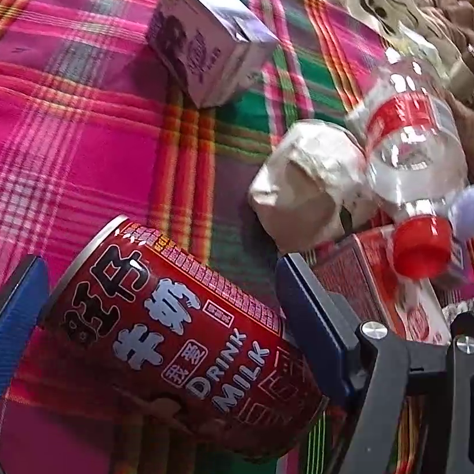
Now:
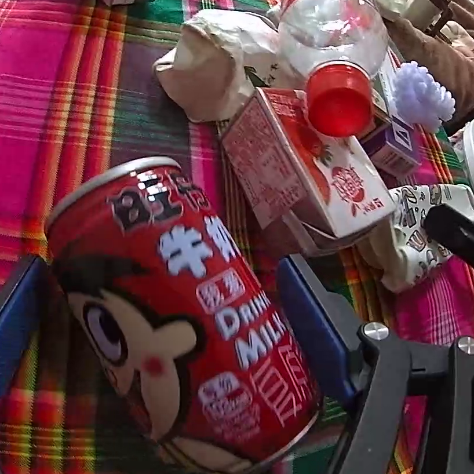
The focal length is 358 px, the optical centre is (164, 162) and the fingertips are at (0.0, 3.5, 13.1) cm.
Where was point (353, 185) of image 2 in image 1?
[421, 323]
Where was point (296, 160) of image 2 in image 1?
[381, 310]
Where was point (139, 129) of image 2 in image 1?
[234, 264]
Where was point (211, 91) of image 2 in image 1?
[307, 230]
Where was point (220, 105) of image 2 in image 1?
[312, 240]
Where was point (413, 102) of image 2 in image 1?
[471, 225]
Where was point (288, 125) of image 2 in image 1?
[377, 274]
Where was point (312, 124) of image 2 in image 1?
[394, 267]
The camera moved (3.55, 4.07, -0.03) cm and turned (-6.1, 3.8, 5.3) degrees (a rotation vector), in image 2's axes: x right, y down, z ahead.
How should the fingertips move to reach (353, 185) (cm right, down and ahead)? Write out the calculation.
Same point in image 1: (421, 323)
Lens distortion: too large to triangulate
Estimated depth: about 12.9 cm
Right of the camera: about 7.5 cm
Down from the camera: about 0.9 cm
From the fingertips = (right, down, depth) - fingertips = (7.5, 0.9, 12.9) - (0.0, 3.5, 13.1) = (7.5, -2.6, -0.2) cm
If I closed now, would that point be between the fingertips? no
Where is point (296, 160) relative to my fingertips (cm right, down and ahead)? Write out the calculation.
Same point in image 1: (381, 310)
Lens distortion: too large to triangulate
Estimated depth: about 12.8 cm
Right of the camera: about 4.9 cm
Down from the camera: about -0.1 cm
From the fingertips = (right, down, depth) - fingertips = (4.9, -0.1, 12.8) - (0.0, 3.5, 13.1) = (4.9, -3.6, -0.3) cm
If I closed now, would that point be between the fingertips? no
